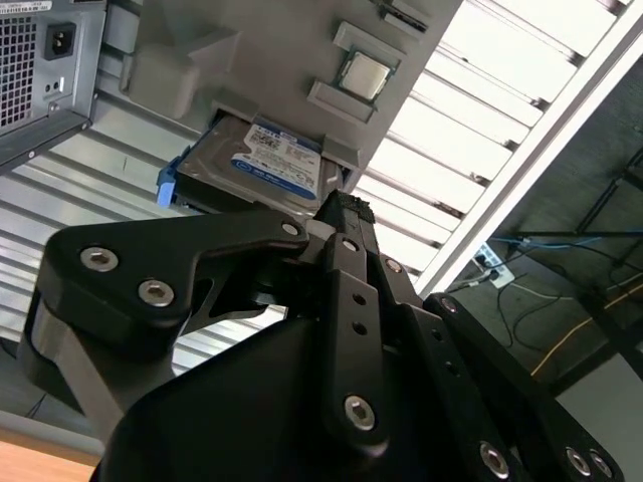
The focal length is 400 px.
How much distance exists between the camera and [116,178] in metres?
0.392

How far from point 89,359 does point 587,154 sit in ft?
4.725

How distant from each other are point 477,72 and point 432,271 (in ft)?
0.668

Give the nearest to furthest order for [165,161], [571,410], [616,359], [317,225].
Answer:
[317,225] → [165,161] → [616,359] → [571,410]

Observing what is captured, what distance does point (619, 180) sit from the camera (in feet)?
3.976

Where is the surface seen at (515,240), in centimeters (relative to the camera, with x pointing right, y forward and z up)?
(65.3, 132.0, -0.4)

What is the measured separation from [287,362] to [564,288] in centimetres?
160.8

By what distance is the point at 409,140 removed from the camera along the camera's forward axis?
359mm

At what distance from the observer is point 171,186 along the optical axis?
212 millimetres

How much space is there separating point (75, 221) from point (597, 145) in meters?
1.354

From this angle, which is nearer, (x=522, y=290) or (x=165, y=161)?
(x=165, y=161)

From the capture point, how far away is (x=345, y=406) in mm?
64

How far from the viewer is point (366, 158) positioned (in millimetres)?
361

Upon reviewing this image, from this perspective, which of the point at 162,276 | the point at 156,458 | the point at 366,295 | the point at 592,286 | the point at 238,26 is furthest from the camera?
the point at 592,286

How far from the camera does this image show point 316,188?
274mm

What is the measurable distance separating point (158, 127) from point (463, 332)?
1.117 feet

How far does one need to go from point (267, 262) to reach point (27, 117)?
290 millimetres

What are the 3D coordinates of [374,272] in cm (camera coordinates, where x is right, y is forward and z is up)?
(1.7, 12.5, -1.0)

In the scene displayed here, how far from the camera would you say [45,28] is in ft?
0.885

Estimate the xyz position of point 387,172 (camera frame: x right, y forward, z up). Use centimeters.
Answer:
(6.4, 37.7, 6.3)

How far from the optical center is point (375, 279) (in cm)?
12.2

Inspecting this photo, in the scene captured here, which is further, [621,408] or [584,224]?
[621,408]
